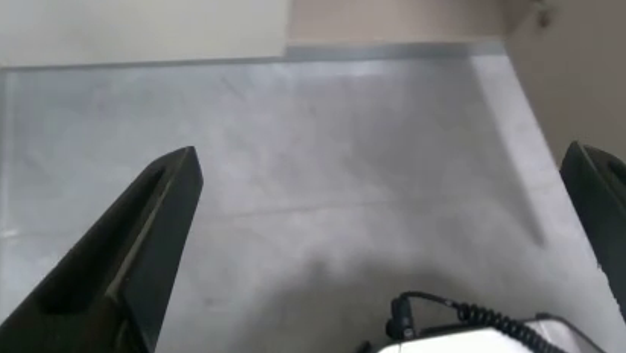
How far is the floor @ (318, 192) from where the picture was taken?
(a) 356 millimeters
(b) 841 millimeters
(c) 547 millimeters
b
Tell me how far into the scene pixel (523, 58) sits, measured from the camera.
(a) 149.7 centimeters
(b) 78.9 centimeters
b
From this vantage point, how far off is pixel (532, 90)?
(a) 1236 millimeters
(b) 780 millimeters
b
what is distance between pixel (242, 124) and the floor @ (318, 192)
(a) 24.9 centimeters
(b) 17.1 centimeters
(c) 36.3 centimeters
b
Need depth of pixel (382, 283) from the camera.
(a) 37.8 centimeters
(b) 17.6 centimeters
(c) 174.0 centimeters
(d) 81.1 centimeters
d
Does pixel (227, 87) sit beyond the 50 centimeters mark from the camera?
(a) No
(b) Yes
b
